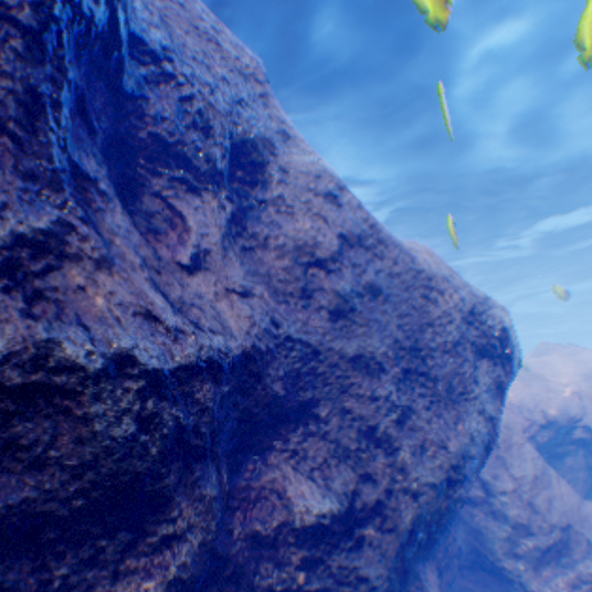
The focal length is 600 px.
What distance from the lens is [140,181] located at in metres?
4.81

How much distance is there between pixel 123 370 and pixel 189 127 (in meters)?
2.49

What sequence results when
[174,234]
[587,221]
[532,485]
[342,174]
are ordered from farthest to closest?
1. [587,221]
2. [342,174]
3. [532,485]
4. [174,234]

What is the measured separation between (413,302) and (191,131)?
2.80m

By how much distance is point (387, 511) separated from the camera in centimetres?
544

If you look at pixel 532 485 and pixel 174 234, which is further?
pixel 532 485

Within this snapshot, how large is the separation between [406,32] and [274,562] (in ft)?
34.7

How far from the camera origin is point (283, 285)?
5.35 m

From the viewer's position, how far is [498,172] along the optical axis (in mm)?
19480

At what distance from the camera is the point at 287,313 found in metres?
5.26

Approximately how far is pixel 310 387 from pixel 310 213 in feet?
5.23

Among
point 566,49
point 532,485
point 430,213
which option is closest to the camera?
point 532,485

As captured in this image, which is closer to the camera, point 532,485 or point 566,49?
point 532,485

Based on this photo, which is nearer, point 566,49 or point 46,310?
point 46,310

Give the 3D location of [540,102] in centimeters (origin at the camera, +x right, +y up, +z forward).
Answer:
(550, 429, 1596)

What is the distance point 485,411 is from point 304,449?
2.59 metres

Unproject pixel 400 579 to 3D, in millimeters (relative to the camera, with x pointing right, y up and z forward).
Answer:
(1074, -2950, 6059)

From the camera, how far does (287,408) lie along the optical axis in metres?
5.09

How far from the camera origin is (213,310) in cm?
446

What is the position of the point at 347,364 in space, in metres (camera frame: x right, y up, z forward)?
(0.44, -0.65, 5.58)

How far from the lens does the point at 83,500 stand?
3.31 metres

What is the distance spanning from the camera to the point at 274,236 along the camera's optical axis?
17.9ft

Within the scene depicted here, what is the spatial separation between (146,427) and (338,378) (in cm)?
242
